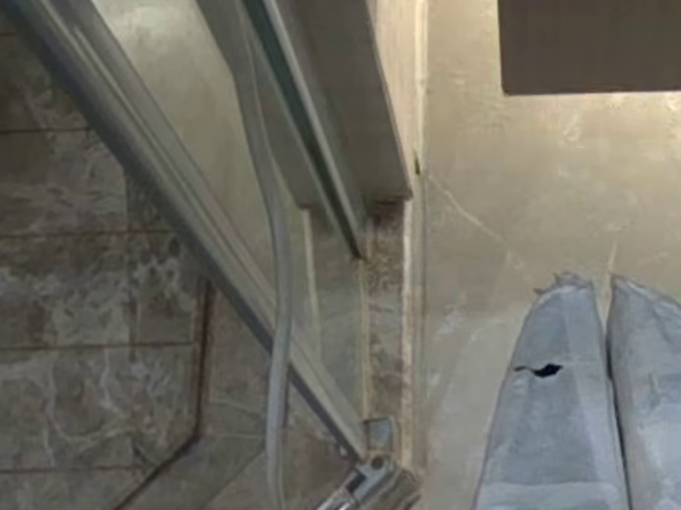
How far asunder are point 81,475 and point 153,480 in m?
0.044

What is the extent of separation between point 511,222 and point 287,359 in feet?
1.136

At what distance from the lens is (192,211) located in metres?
0.312

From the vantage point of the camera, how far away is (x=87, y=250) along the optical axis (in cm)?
71.4

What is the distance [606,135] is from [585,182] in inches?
1.53

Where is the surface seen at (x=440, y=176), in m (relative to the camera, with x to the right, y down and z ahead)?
(0.070, -0.053, 0.716)

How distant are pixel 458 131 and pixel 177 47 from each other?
1.368ft

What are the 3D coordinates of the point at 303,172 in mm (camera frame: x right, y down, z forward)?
(-16, -39, 524)

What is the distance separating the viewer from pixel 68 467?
0.646 meters

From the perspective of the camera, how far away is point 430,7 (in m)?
0.766

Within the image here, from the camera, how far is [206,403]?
2.170 ft

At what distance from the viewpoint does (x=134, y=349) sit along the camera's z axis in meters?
0.677

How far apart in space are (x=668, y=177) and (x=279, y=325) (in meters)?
0.397

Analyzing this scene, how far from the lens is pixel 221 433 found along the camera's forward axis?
2.134 feet

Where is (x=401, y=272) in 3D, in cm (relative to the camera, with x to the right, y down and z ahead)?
(4.0, 1.2, 65.6)

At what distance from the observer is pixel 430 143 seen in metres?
0.726

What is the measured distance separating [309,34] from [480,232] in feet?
0.760

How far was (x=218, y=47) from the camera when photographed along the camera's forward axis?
0.382 meters
